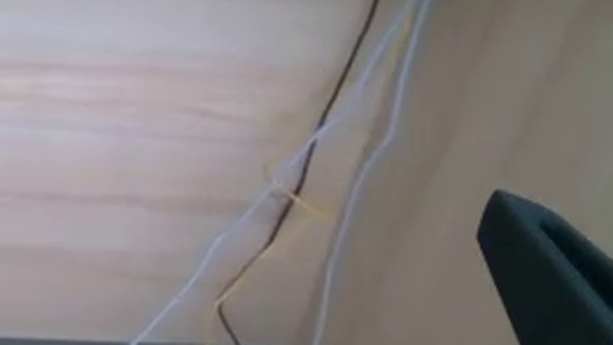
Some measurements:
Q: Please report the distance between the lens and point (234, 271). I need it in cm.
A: about 112 centimetres
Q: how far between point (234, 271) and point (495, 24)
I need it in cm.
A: about 54 centimetres
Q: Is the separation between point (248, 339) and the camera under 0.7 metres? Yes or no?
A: no
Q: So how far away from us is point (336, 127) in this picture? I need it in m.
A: about 0.97 metres
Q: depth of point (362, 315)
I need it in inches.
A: about 38 inches
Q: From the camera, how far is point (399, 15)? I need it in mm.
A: about 869 millimetres
